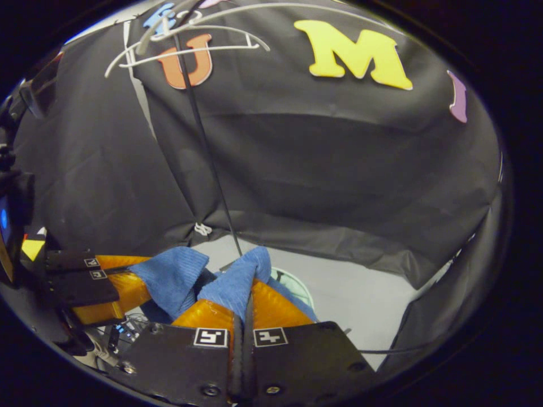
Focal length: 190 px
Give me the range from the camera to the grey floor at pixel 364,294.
The grey floor at pixel 364,294 sits about 852 millimetres away.
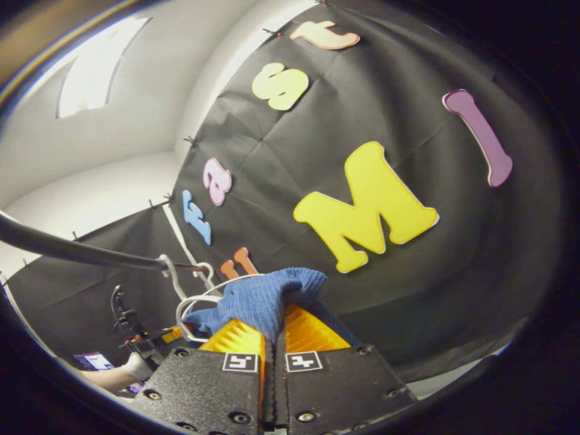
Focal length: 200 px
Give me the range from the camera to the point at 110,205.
The point at 110,205 sits about 1315 millimetres away.
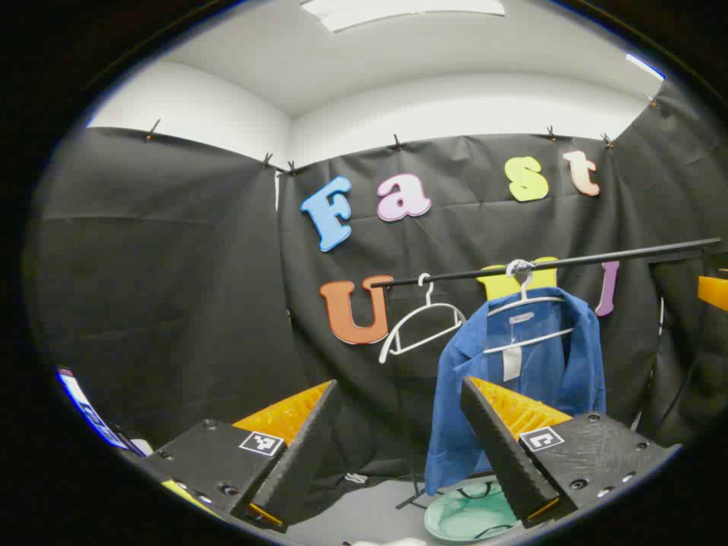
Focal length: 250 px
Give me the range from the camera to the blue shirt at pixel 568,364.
The blue shirt at pixel 568,364 sits about 317 millimetres away.
